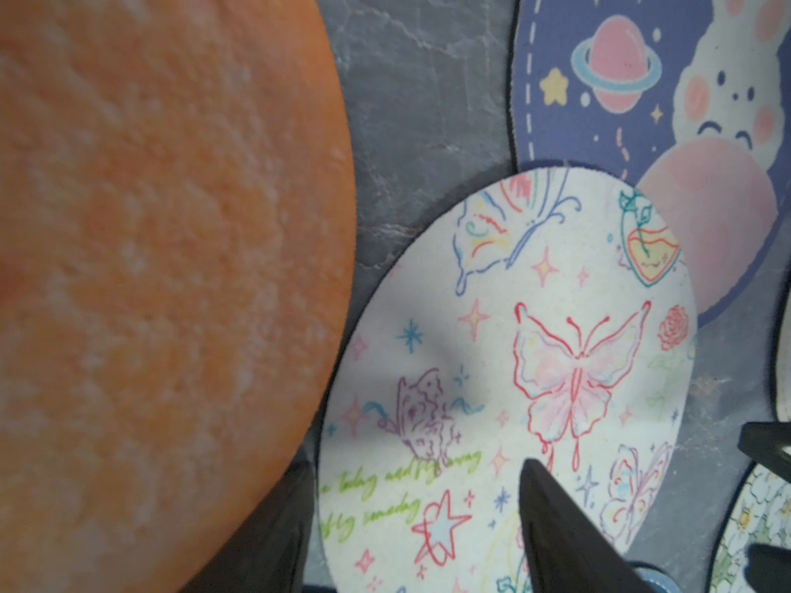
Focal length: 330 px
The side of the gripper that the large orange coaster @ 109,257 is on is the left.
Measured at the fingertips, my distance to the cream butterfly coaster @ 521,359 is 2 inches.
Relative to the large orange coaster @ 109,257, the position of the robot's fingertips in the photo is lower.
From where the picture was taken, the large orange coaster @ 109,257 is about 3 inches away.
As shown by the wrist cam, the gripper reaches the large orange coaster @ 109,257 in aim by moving up.
